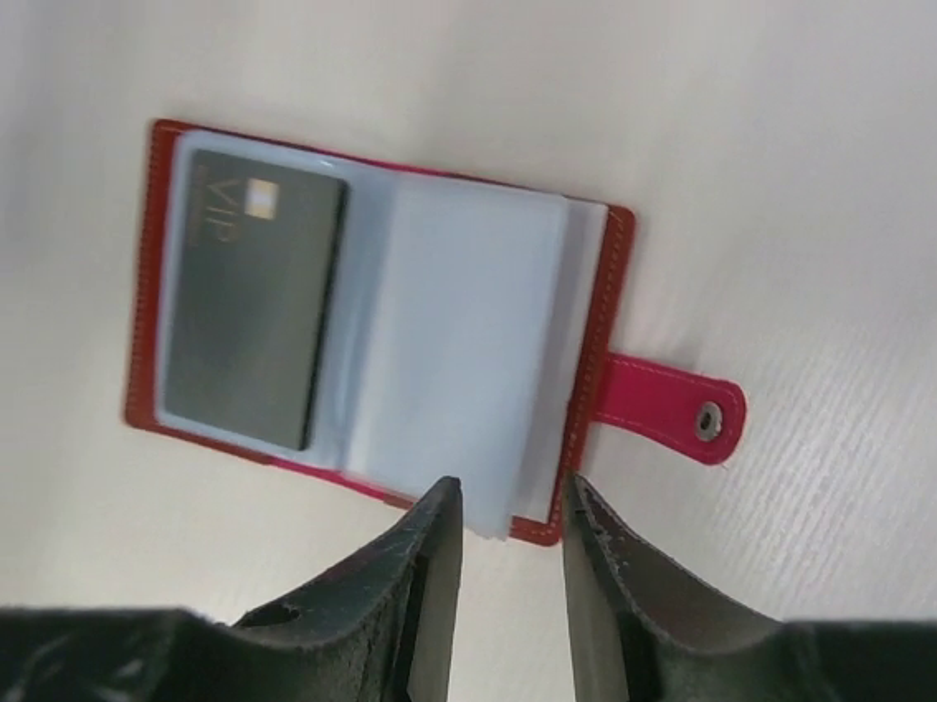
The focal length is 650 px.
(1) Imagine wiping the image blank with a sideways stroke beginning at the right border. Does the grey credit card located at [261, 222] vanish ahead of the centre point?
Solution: No.
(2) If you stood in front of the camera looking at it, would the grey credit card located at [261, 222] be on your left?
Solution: No.
